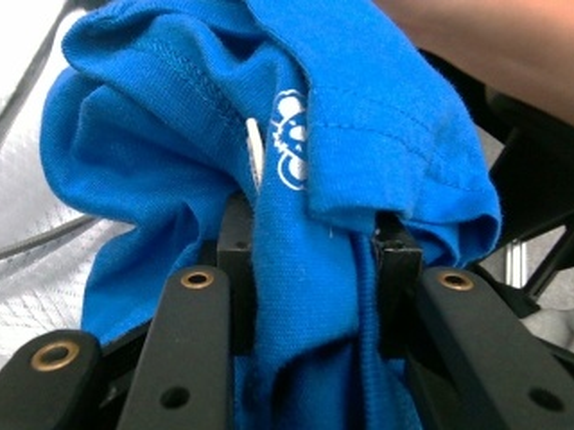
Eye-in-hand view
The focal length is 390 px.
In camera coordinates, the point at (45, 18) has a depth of 24.5 centimeters.
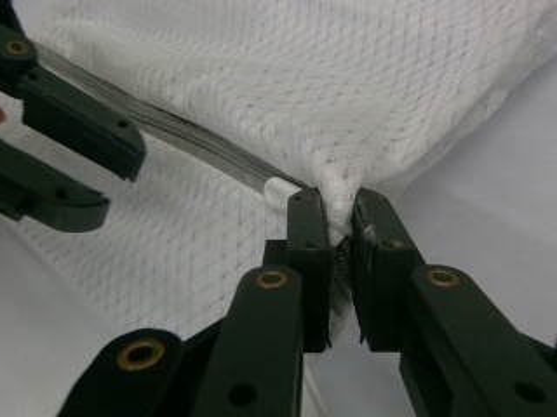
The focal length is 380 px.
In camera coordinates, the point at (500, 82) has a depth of 13.7 centimeters.
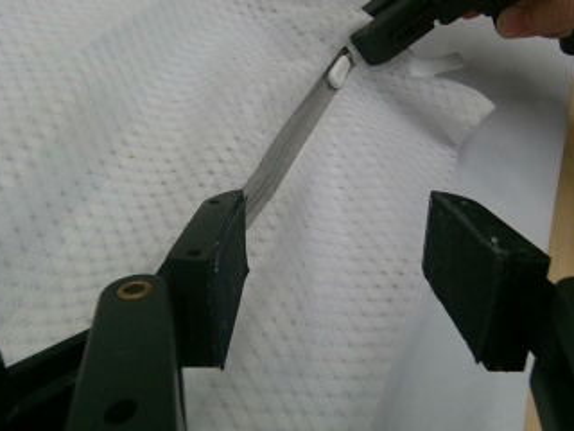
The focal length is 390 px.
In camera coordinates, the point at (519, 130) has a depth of 24.4 centimeters.
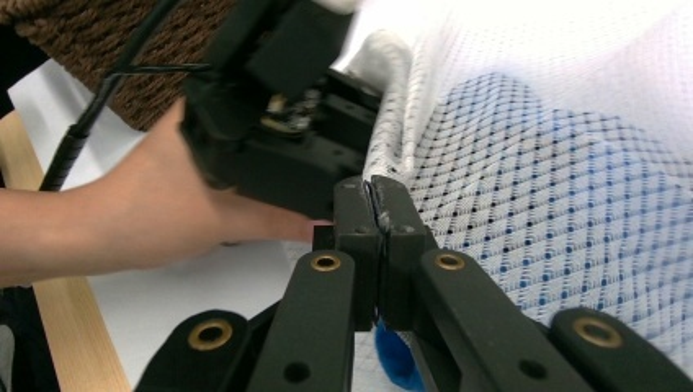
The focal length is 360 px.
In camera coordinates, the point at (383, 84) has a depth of 17.8 centimeters.
